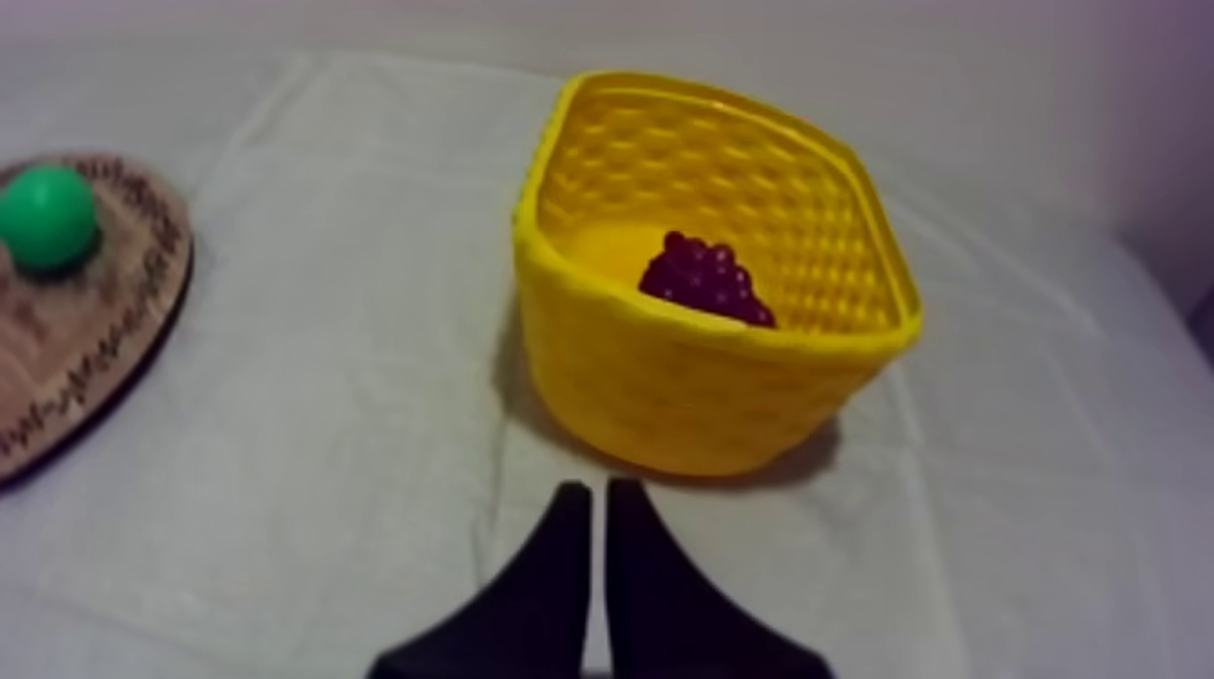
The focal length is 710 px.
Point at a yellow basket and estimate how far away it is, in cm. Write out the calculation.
Position in the image: (692, 392)
Endpoints: (515, 218), (894, 354)
Span in pixels = √((894 − 515)² + (354 − 218)²) = 403 px
Actual span ≈ 16.2 cm
Distance from the camera = focal length × actual span / span in pixels = 710 × 16.2 / 403 = 28.5 cm
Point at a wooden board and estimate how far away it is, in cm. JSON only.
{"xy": [82, 318], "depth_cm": 30.1}
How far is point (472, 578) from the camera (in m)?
0.272
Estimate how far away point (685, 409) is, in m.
0.285
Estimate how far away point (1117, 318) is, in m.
0.548
